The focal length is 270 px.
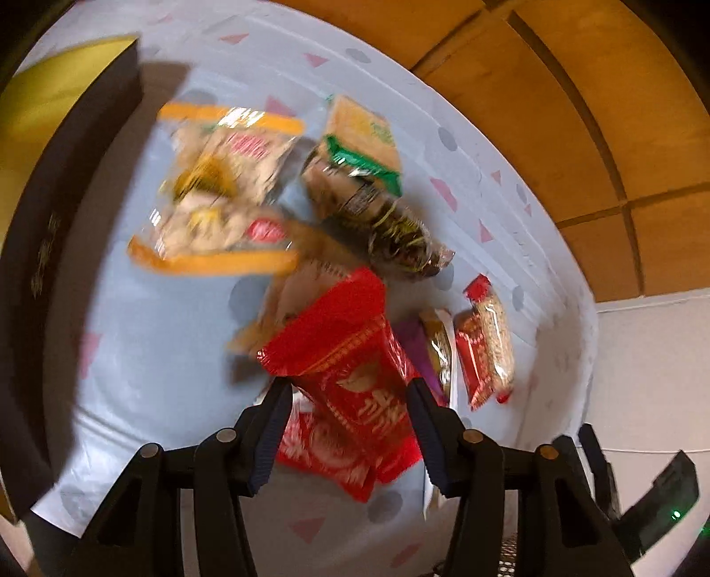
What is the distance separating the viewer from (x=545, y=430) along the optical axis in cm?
29.5

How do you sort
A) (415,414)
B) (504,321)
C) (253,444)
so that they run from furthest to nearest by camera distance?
1. (504,321)
2. (415,414)
3. (253,444)

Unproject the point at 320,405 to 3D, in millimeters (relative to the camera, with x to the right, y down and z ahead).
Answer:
(-12, 40, 108)

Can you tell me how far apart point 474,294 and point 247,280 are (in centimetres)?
16.9

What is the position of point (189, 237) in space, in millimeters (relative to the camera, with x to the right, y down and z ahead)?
(-64, -29, 94)

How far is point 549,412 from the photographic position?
0.984 feet

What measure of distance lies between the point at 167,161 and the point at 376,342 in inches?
5.58

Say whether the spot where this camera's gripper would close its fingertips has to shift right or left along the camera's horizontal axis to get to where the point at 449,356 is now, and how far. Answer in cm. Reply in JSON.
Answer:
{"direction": "right", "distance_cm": 6.8}

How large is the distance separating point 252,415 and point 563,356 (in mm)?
455

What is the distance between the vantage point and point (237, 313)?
0.123m

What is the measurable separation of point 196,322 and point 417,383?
101 millimetres

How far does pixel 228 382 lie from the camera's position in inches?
4.65

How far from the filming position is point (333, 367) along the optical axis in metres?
0.102

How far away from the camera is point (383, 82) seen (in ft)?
0.618

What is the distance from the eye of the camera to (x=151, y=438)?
0.311ft

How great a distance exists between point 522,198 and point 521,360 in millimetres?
219

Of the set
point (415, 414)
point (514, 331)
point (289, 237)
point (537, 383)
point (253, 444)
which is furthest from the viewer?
point (537, 383)

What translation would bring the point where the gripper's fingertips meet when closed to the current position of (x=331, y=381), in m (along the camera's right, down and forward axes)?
(-0.007, -0.007, -0.027)

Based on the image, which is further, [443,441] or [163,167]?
[163,167]

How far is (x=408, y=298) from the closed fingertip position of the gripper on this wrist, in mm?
74

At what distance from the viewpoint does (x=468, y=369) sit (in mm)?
188

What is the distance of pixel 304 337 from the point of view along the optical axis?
0.099 m

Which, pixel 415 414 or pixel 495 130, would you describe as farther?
pixel 495 130

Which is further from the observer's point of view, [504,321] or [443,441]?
[504,321]

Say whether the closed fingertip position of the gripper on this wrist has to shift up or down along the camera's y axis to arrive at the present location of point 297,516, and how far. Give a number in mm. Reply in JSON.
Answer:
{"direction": "down", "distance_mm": 87}

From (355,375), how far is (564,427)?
0.495 metres

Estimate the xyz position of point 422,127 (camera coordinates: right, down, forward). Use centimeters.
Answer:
(6.7, -16.8, 20.4)
